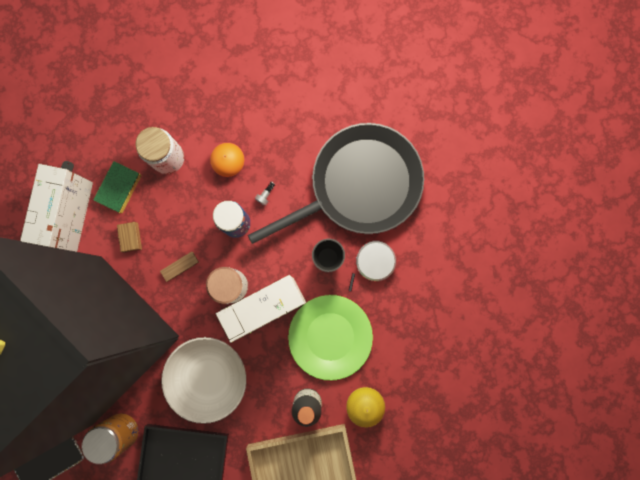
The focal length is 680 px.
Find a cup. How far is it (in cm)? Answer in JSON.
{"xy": [328, 255], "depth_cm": 149.0}
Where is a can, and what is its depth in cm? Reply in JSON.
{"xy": [375, 261], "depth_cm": 145.8}
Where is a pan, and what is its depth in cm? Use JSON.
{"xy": [362, 181], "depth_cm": 150.3}
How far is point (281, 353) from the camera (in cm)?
147.6
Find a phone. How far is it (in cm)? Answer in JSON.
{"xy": [51, 462], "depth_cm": 144.9}
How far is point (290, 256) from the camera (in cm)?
149.4
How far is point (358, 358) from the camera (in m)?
1.463
